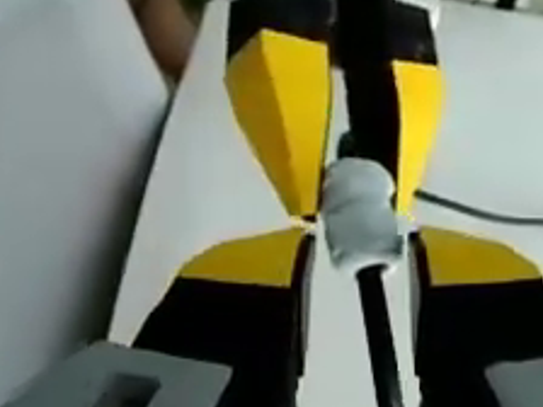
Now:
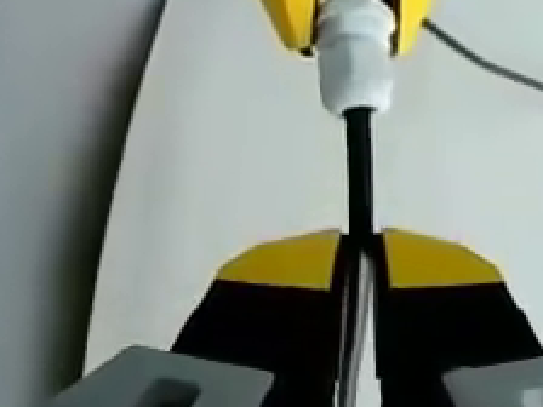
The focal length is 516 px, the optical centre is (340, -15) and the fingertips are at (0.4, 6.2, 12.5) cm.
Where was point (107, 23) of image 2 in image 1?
[108, 146]
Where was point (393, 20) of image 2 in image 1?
[393, 183]
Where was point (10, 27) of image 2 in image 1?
[14, 148]
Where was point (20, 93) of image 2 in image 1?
[23, 210]
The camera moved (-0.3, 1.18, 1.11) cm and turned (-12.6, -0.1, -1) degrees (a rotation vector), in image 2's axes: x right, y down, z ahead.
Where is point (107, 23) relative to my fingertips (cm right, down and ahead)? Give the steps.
Match in image 1: (108, 146)
Lens distortion: too large to triangulate
Depth by eye: about 32.8 cm
Right of the camera: about -16.0 cm
Down from the camera: about 2.5 cm
From the fingertips = (right, down, depth) - fingertips = (-16.0, 2.5, 32.8) - (0.4, 6.2, 12.5) = (-16.4, -3.7, 20.3) cm
If I closed now, would that point be between the fingertips? no
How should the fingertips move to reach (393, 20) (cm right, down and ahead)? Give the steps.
Match in image 1: (393, 183)
Lens distortion: too large to triangulate
Depth by eye: about 14.7 cm
Right of the camera = (x - centre x) * depth / focal length = (393 - 340) * 14.7 / 516 = 1.5 cm
Down from the camera = (y - centre y) * depth / focal length = (20 - (-15)) * 14.7 / 516 = 1.0 cm
From the fingertips = (right, down, depth) - fingertips = (1.5, 1.0, 14.7) - (0.4, 6.2, 12.5) = (1.1, -5.2, 2.2) cm
If I closed now, would that point be between the fingertips? no
